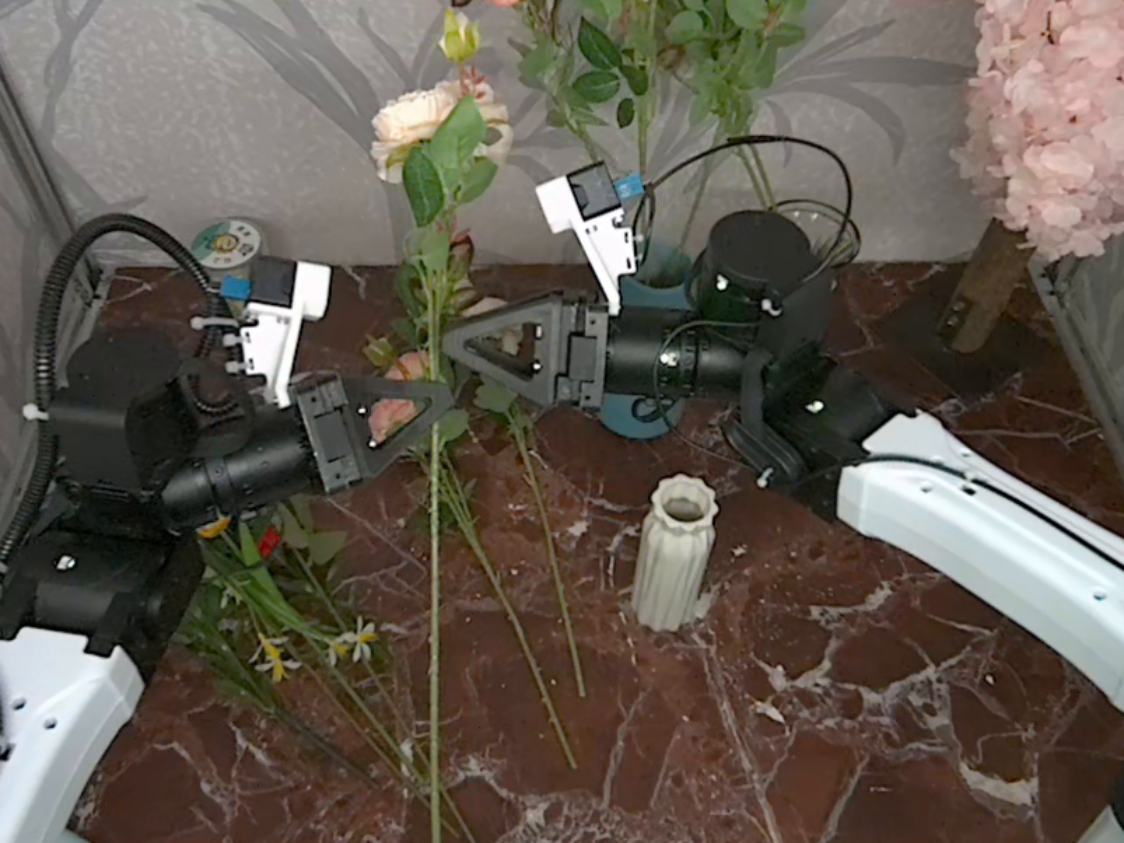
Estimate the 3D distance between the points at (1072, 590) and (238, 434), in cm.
43.9
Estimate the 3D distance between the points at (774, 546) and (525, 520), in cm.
24.4
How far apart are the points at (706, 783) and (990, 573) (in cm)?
42.6
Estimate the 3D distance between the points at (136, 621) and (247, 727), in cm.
41.9
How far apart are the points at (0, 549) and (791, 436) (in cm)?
42.9
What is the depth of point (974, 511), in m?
0.523
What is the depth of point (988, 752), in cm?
87.4
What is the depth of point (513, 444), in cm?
106.6
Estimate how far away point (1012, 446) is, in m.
1.075
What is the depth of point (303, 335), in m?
0.618
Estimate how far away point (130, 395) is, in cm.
51.2
